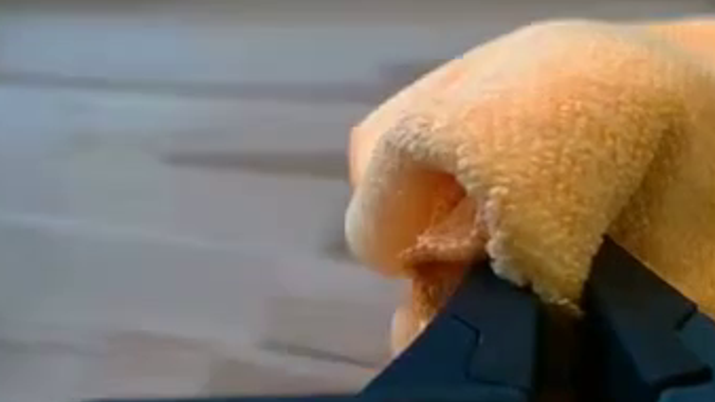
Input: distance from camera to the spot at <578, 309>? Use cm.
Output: 8.1 cm
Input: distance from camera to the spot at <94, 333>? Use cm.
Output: 39.4 cm
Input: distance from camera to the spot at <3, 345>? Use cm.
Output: 41.3 cm
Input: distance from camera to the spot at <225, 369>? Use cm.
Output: 35.8 cm
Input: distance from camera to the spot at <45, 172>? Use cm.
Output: 44.8 cm
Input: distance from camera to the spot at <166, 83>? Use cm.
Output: 44.0 cm
